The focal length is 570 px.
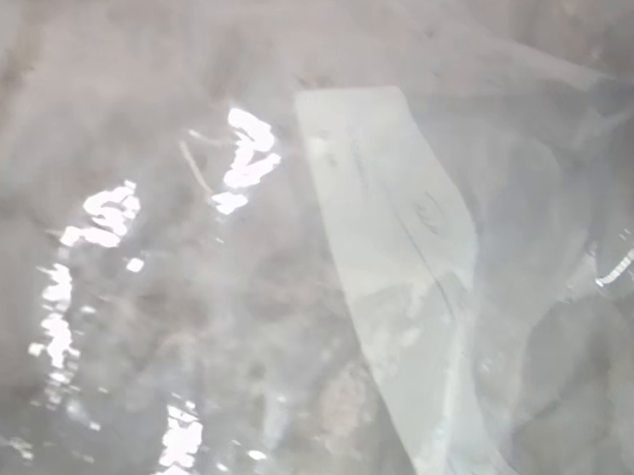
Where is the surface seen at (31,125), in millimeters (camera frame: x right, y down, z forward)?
(-62, -24, 117)

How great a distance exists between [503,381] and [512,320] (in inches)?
0.90

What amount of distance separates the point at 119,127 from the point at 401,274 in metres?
0.10

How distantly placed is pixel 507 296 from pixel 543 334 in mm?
23

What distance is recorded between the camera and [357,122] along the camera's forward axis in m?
0.20

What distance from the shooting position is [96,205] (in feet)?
0.41

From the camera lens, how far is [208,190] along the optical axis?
0.15 m

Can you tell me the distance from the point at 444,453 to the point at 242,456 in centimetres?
7.9

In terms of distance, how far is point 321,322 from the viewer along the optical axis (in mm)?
170

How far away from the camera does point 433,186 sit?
0.729 feet

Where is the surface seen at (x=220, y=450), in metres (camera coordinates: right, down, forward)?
(-0.023, 0.048, 0.136)

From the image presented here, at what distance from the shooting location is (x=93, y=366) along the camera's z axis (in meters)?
0.12

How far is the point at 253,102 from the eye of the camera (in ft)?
0.56

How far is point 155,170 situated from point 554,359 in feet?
0.58

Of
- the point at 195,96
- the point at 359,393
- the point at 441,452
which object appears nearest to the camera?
the point at 195,96

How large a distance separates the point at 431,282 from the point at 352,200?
4.0 centimetres

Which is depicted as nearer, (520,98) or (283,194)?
(283,194)

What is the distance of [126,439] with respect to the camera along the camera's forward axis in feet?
0.39

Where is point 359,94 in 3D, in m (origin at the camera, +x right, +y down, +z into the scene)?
(0.011, -0.042, 0.204)

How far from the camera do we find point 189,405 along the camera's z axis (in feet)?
0.43

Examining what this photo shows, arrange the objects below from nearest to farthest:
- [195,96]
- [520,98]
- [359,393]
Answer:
[195,96] < [359,393] < [520,98]

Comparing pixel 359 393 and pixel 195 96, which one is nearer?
pixel 195 96
